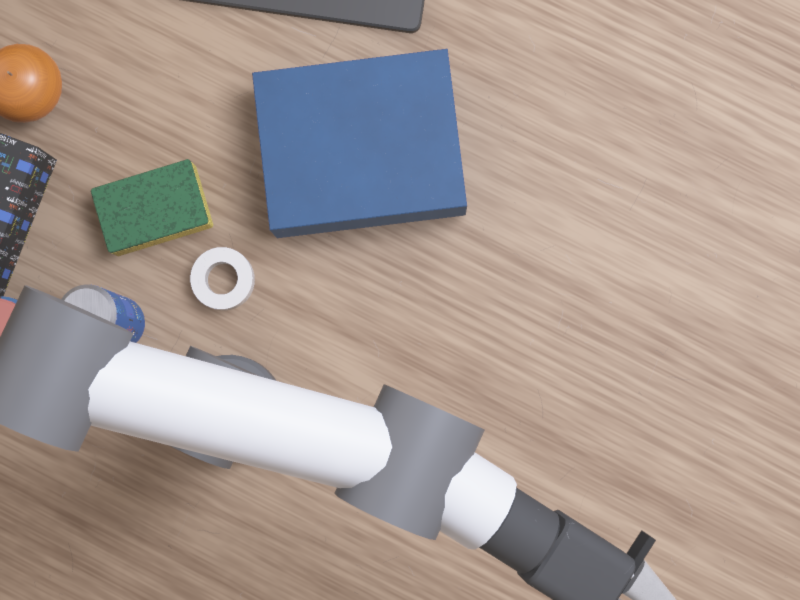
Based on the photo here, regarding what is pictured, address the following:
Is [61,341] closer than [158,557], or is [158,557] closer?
[61,341]

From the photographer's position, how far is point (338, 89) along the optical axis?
1.338 metres

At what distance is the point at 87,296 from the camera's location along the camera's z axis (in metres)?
1.258

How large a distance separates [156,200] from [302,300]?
0.169 metres

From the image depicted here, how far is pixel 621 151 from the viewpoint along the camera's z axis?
1.393 metres

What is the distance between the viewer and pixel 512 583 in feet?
4.468

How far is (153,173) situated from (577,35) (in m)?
0.434

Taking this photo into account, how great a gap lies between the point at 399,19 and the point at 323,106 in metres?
0.131

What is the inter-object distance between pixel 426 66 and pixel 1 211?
1.374 ft

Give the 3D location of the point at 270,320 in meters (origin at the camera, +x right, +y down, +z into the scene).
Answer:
(-0.126, 0.020, 1.387)

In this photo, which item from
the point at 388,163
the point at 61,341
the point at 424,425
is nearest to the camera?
the point at 61,341

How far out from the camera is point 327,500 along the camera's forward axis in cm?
137.2

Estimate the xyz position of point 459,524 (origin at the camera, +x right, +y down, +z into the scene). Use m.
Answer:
(0.040, 0.153, 0.972)

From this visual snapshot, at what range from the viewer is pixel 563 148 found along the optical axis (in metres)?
1.394

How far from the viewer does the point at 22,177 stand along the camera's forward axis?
52.45 inches

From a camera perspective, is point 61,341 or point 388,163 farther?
point 388,163

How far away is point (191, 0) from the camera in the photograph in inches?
55.35
